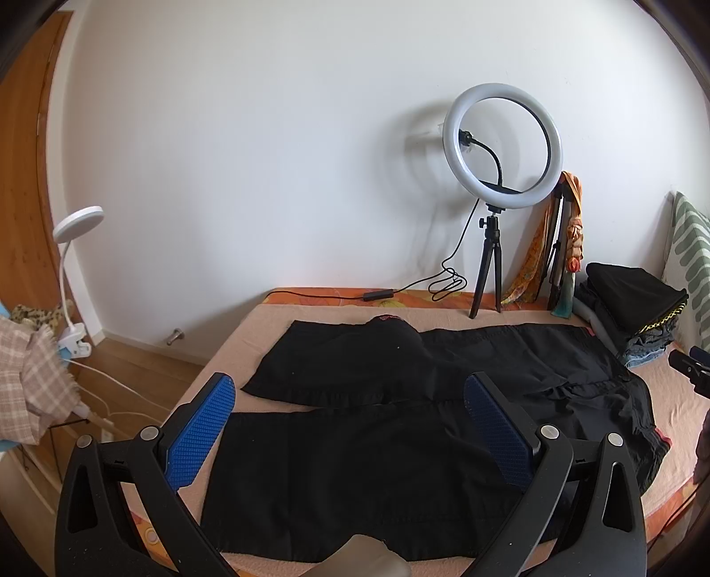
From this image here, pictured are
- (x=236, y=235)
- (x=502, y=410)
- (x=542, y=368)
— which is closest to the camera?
(x=502, y=410)

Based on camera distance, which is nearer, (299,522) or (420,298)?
(299,522)

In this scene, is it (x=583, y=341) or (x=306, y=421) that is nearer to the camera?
(x=306, y=421)

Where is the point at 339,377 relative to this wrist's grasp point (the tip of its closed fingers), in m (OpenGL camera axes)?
(-0.015, -0.083, -0.244)

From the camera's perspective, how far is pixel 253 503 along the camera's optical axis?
0.220 meters

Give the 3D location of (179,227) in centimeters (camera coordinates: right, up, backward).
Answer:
(-51.1, 20.1, -68.5)

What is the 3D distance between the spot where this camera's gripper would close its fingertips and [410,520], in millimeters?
216

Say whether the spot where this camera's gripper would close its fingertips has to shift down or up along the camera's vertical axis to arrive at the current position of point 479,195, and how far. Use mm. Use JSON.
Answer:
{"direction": "up", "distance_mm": 222}

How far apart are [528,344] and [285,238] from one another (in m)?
0.593

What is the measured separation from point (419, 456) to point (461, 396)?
0.106m

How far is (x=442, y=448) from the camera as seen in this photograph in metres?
0.279

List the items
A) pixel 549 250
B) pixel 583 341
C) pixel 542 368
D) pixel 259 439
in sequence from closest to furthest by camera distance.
pixel 259 439 → pixel 542 368 → pixel 583 341 → pixel 549 250

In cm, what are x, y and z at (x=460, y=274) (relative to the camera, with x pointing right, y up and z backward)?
(26.8, 4.9, -62.9)

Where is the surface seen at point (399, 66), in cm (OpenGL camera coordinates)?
(10.4, 48.6, -42.4)

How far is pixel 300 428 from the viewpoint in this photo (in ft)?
1.047

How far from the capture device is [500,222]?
0.551 m

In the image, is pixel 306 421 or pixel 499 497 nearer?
pixel 499 497

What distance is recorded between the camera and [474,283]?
633 millimetres

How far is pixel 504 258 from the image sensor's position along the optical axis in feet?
1.929

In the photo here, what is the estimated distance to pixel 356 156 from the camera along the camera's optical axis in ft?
1.773

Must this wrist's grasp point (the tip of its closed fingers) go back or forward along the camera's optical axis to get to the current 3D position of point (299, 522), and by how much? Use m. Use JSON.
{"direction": "forward", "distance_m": 0.074}

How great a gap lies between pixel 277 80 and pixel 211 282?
23.52 inches

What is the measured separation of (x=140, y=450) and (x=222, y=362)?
43.5 cm

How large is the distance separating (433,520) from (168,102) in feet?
3.355

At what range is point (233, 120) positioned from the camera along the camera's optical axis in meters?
0.524

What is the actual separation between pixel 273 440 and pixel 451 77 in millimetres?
731

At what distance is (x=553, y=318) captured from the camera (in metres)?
0.504
